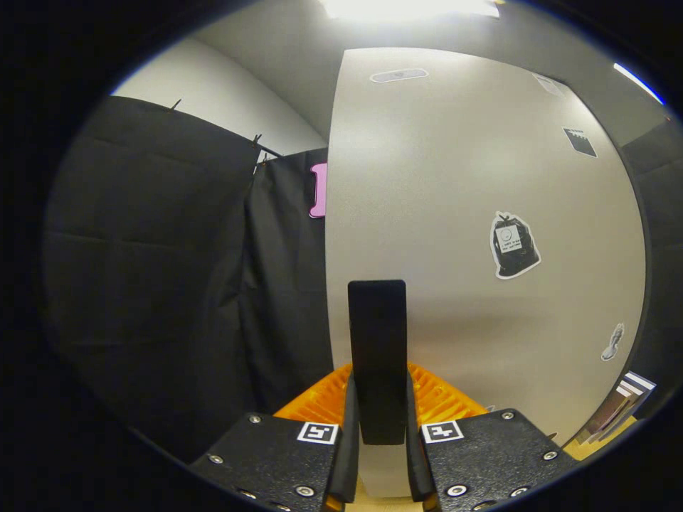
Operator: Work out how far pixel [336, 135] is from the dark tied bag at [514, 245]. In inches, please. Just the number.
Robot: 7.5
Operator: What depth does the camera see the dark tied bag at [514, 245] at (inches)? Just the number.
Robot: 5.6
Operator: Say the depth of the cabinet door at [464, 178]. In inches, please. Just the number.
Robot: 6.3
Operator: Which is closer to where the photo was taken from, pixel [521, 312] or pixel [336, 135]?
Robot: pixel [521, 312]
Operator: depth of pixel [495, 351]
In inches, please. Just the number.
Robot: 5.3
